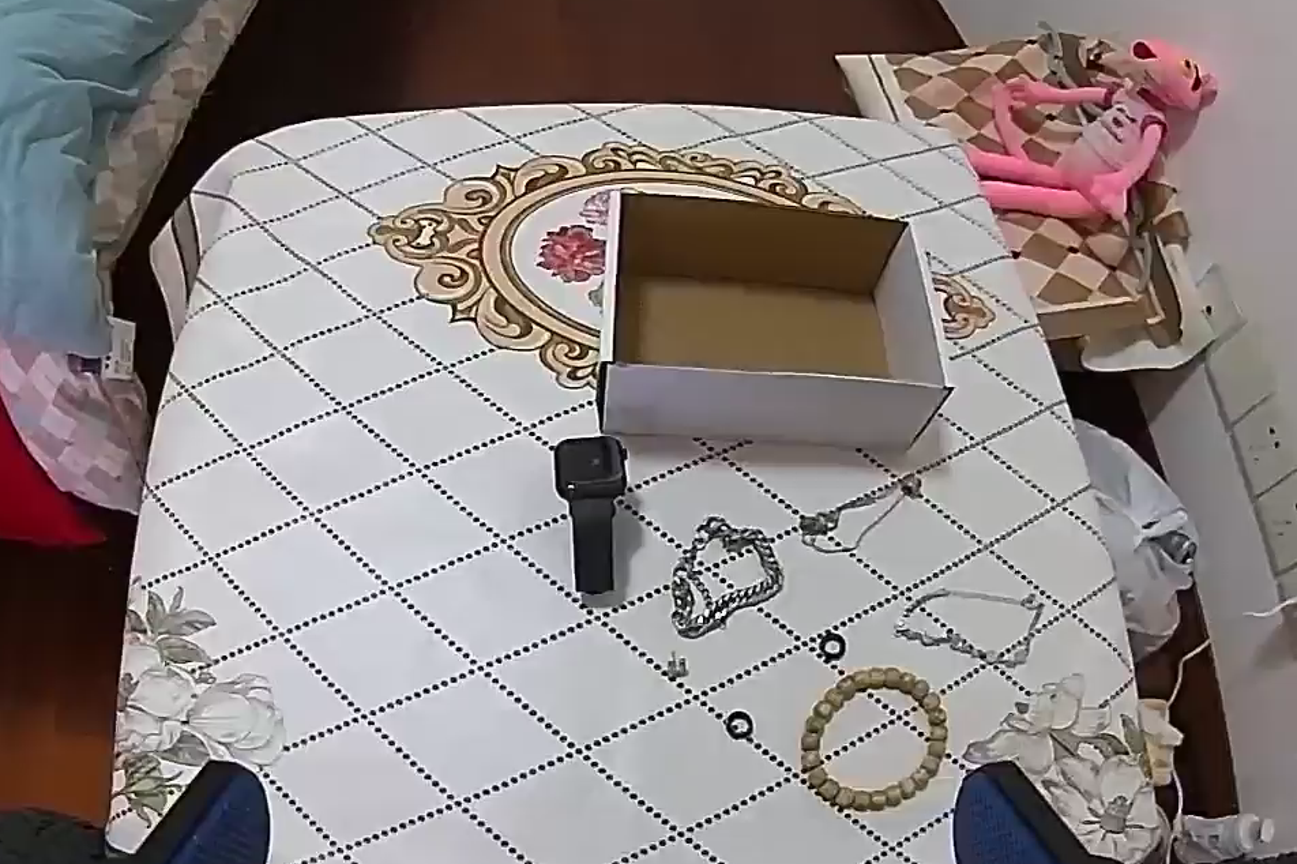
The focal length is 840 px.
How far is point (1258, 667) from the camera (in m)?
0.704
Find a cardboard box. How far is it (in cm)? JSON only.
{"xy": [754, 320], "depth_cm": 49.0}
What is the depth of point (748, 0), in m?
1.357
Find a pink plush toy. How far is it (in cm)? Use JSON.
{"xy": [1155, 86], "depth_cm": 69.4}
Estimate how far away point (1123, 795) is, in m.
0.381
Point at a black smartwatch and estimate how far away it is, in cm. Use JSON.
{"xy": [587, 468], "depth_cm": 39.6}
